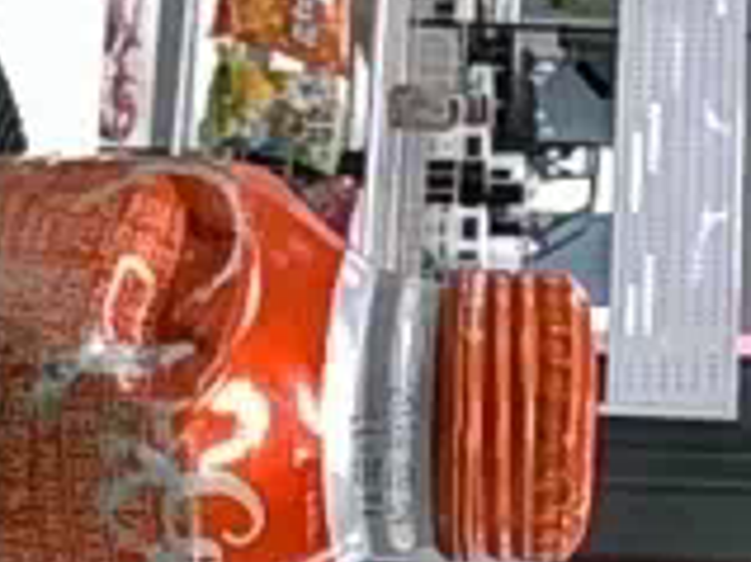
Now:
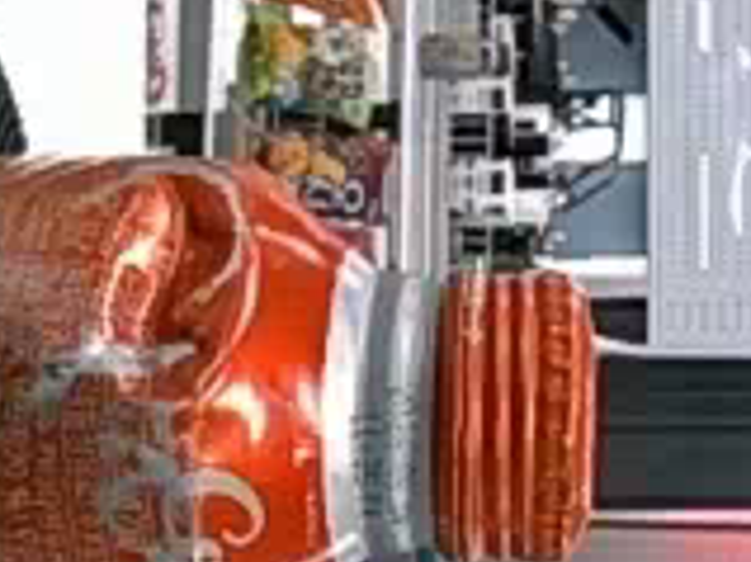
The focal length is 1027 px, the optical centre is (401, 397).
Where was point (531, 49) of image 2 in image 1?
[509, 99]
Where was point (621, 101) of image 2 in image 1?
[596, 154]
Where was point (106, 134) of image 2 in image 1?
hidden
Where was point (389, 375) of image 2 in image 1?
moved
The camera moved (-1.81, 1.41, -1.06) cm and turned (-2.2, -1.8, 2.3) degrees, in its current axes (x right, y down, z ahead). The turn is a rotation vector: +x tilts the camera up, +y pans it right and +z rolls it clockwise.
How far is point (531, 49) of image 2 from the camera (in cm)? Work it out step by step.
Same point in image 1: (509, 99)
Lens distortion: small
Corrected for the turn = (509, 99) rotated by (2.2, 1.8, -2.3) degrees = (530, 50)
Disparity in x = 530 - 531 = -1 px, too small to triangulate
Depth: about 829.9 cm
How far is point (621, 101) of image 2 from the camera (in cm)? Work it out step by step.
Same point in image 1: (596, 154)
Lens distortion: small
Corrected for the turn = (596, 154) rotated by (2.2, 1.8, -2.3) degrees = (621, 102)
Disparity in y = 102 - 101 = 1 px, too small to triangulate
Depth: about 816.5 cm
